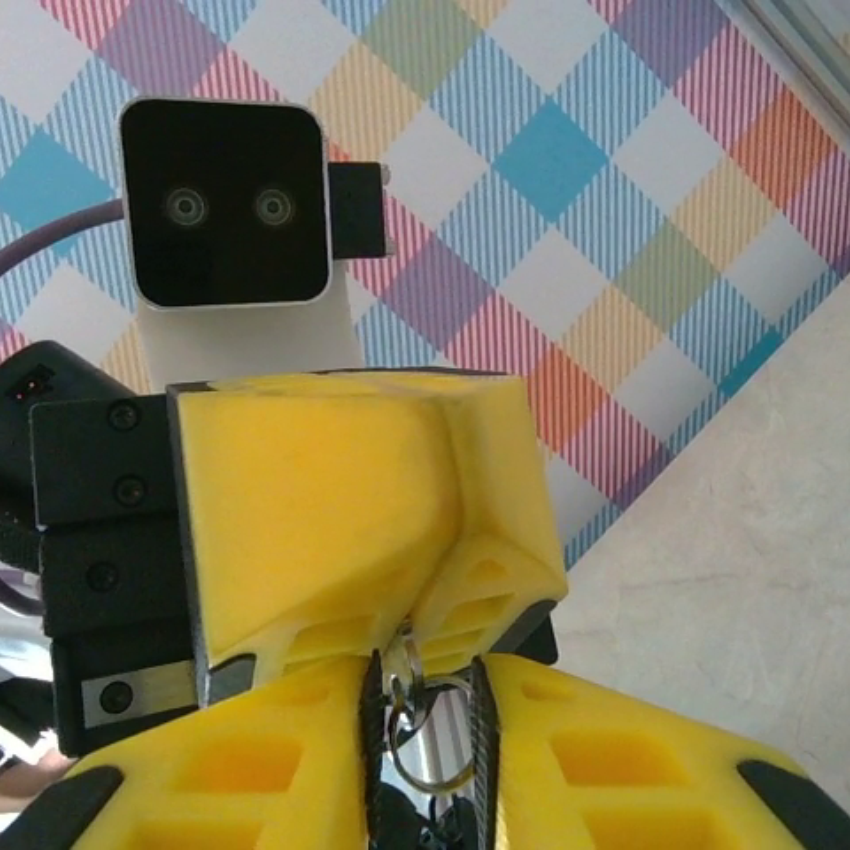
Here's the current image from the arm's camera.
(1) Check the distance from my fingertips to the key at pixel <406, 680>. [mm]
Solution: Roughly 7 millimetres.
